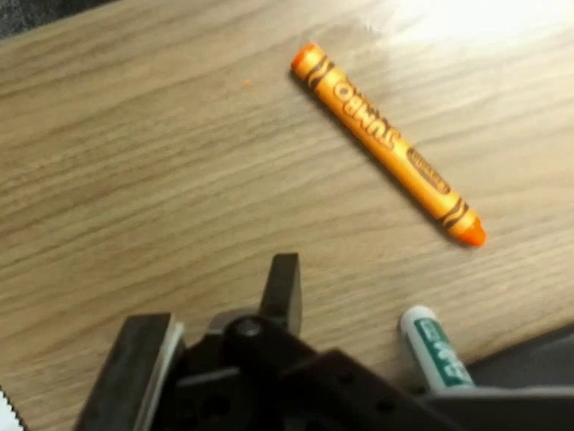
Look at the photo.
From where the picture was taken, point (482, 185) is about 250 mm away.
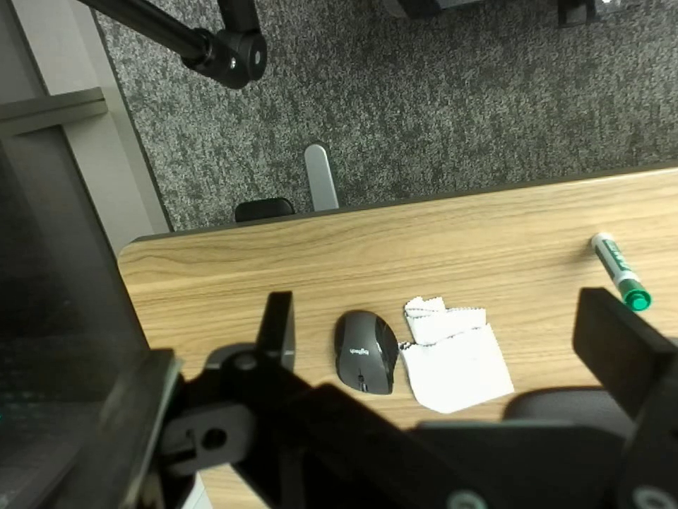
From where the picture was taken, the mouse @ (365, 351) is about 550 mm away.
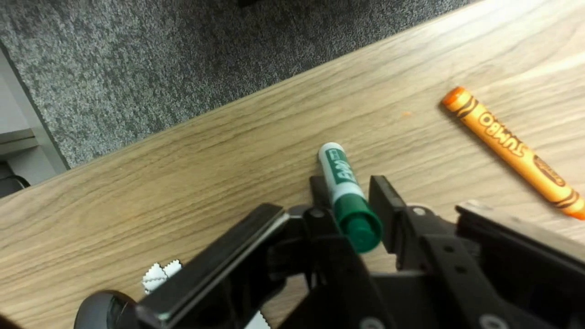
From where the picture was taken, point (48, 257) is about 323 mm away.
